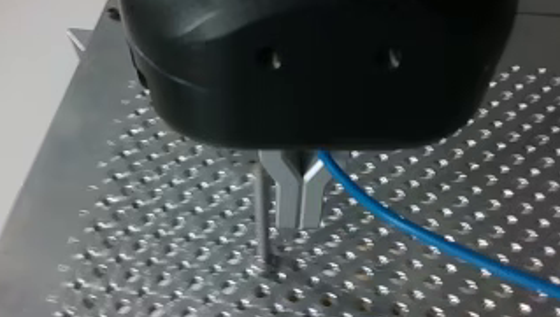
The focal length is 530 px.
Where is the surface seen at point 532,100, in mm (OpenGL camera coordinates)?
(188, 43, -409)

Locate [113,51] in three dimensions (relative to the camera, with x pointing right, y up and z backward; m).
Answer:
(-0.136, 0.087, -0.437)

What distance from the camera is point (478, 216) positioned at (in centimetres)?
34.8

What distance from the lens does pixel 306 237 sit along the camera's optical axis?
13.31 inches

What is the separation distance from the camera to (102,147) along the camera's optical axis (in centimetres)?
37.8

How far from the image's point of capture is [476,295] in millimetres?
314

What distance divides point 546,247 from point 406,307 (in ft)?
0.325

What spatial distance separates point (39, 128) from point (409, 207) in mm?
279

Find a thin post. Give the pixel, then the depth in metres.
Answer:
(260, 216), 0.274 metres

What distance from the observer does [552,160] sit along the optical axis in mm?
373

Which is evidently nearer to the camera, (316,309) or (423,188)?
(316,309)

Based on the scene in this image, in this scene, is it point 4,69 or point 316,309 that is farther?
point 4,69

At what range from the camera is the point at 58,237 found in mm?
335

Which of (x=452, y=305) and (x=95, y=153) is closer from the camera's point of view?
(x=452, y=305)

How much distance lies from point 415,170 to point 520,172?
70 mm

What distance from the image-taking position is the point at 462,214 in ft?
1.136

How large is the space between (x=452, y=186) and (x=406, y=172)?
1.21 inches

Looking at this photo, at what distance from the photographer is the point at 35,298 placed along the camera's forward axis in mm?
310
